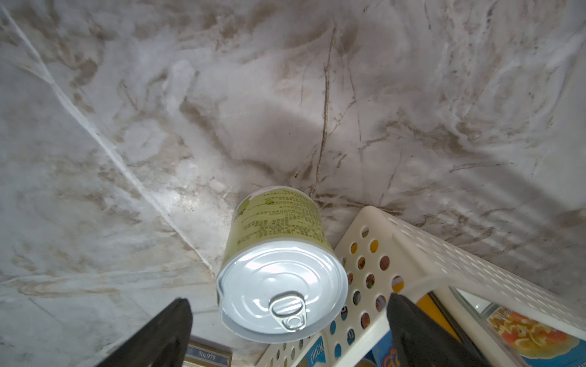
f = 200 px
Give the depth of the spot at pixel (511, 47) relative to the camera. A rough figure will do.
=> 13 cm
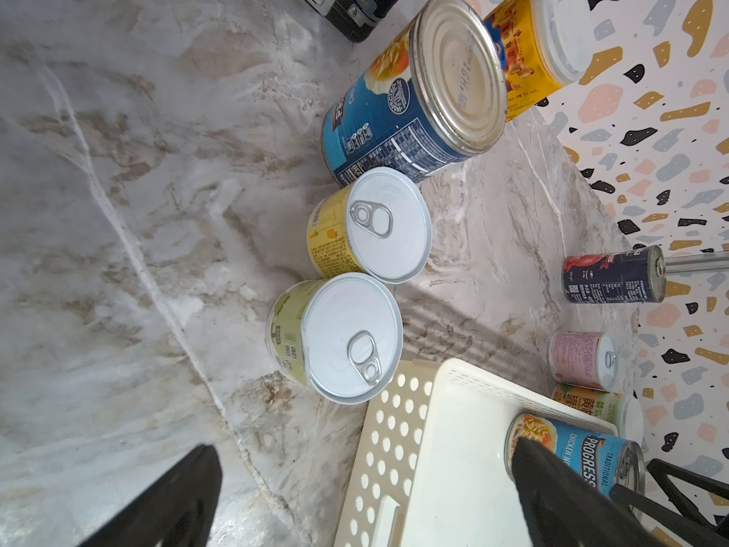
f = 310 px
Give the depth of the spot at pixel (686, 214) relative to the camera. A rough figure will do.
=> 60 cm
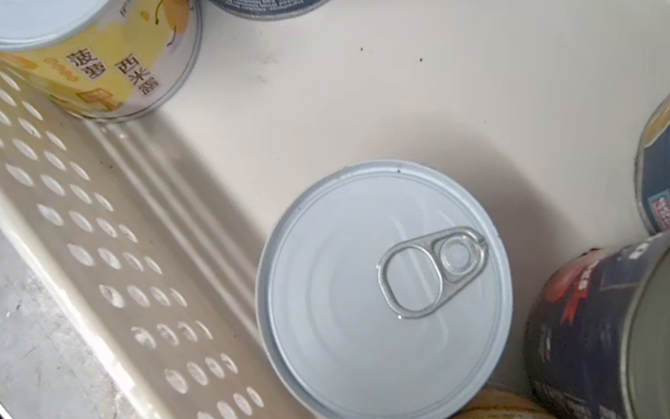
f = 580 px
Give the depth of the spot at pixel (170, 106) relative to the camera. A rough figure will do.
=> 25 cm
